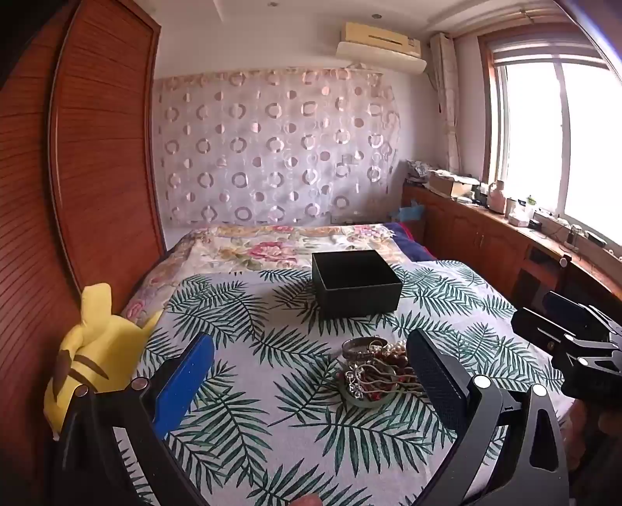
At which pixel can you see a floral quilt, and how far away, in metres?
[272,245], 1.340 metres

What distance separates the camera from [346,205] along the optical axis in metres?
2.233

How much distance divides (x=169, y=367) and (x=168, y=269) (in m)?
1.056

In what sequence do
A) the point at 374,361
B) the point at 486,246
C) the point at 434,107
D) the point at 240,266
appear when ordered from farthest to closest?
1. the point at 434,107
2. the point at 486,246
3. the point at 240,266
4. the point at 374,361

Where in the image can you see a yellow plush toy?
(91, 350)

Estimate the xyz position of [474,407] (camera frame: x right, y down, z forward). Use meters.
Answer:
(0.051, 0.045, 0.052)

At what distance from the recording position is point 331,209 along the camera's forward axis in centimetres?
225.1

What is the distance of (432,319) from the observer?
1.173 feet

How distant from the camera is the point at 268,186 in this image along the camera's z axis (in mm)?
2062

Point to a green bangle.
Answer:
(360, 401)

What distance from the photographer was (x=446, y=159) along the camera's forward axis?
71.83 inches

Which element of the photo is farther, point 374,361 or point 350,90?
point 350,90

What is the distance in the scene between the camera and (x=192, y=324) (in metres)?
0.342

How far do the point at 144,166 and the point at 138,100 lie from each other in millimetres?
371

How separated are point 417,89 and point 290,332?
2607mm

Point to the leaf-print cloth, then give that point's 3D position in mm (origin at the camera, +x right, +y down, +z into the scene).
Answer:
(272, 409), at (-42, 158, 226)

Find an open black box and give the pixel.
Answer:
[356, 282]

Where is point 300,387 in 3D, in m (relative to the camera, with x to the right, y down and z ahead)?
(-0.012, 0.144, 0.256)

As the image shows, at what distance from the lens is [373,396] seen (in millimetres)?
236

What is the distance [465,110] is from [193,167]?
2.577 meters

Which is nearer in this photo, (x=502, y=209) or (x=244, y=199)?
(x=502, y=209)

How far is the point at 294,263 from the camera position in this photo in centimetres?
112.8

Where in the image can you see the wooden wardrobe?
(78, 156)
